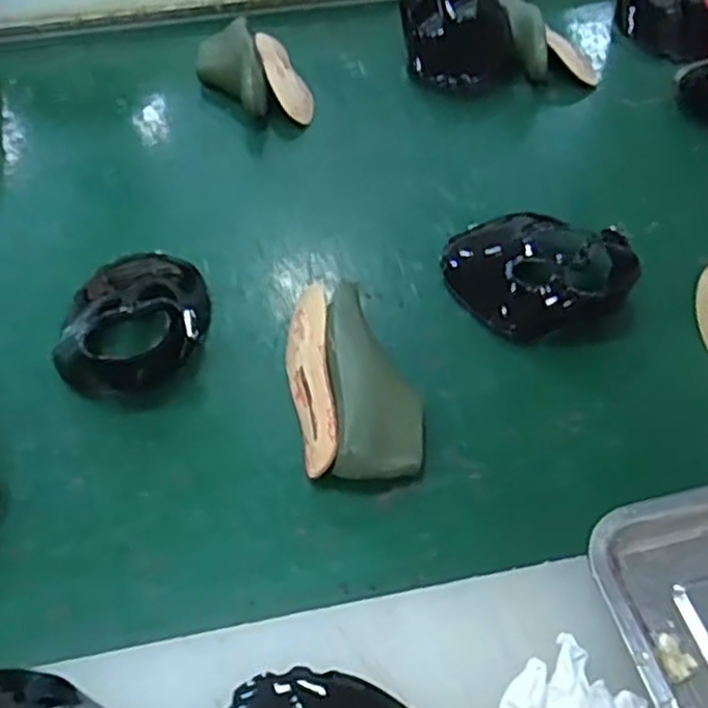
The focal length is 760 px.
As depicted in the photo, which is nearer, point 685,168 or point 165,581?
point 165,581

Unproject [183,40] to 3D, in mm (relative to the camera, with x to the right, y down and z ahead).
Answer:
(-223, -409, 1014)

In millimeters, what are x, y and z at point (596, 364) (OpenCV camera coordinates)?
(214, 9, 676)

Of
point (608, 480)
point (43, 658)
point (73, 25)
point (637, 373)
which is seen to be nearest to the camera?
point (43, 658)

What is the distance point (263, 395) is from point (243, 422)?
30mm

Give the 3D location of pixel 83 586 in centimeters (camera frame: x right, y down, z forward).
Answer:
(-19.5, 16.8, 54.6)

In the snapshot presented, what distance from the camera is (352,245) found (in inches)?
30.42

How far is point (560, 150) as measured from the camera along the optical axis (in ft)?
2.892

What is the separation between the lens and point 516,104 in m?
0.942

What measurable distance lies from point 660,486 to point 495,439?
132 millimetres

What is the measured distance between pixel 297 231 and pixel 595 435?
35.6 centimetres

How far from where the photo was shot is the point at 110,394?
643mm

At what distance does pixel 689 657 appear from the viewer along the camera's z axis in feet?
1.466

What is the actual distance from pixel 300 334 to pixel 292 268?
4.68 inches

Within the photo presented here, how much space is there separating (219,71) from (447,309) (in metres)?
0.440

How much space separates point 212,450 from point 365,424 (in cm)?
13.7

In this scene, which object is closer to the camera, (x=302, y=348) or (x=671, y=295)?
(x=302, y=348)

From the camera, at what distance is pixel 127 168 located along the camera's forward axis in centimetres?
88.6

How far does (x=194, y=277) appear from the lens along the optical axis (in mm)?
719

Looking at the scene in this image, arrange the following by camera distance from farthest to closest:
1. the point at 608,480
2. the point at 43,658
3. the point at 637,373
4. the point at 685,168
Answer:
the point at 685,168, the point at 637,373, the point at 608,480, the point at 43,658

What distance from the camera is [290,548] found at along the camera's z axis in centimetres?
56.4

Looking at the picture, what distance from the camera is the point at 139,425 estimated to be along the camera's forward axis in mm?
645

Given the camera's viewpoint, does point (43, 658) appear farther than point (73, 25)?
No
